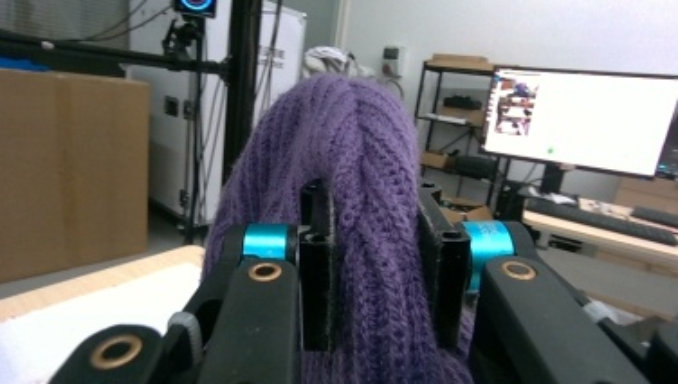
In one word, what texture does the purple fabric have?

Ribbed

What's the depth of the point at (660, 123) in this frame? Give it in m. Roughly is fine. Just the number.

1.4

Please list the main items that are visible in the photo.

Knitted item, gripper, boxes, monitor, keyboard, shelves

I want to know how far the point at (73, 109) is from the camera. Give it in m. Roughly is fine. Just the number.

1.6

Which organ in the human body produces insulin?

The pancreas

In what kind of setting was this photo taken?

The photo was taken in an indoor workspace that resembles a laboratory or workshop.

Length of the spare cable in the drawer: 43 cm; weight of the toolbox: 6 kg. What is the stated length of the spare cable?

43 cm

